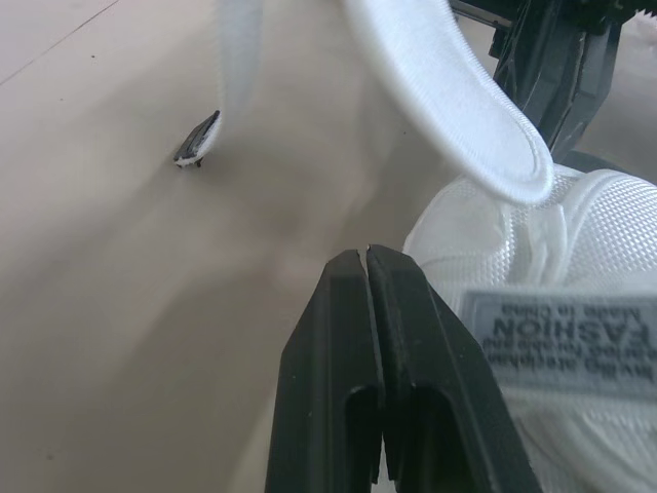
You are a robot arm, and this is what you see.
Question: What's the camera's distance to the spot at pixel (x=497, y=27)? Reply in plain English.
Answer: The camera is 0.154 m from the spot at pixel (x=497, y=27).

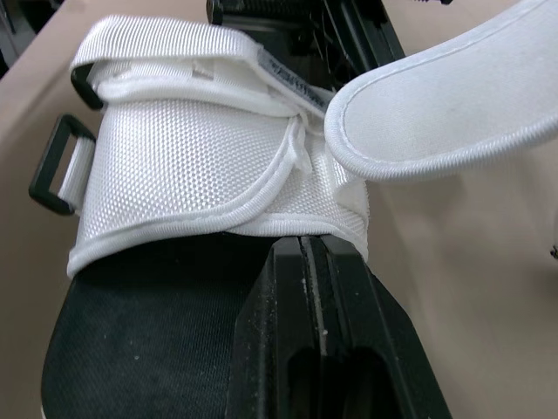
Question: What's the camera's distance to the spot at pixel (x=152, y=120)? Reply in plain English.
Answer: The camera is 0.105 m from the spot at pixel (x=152, y=120).

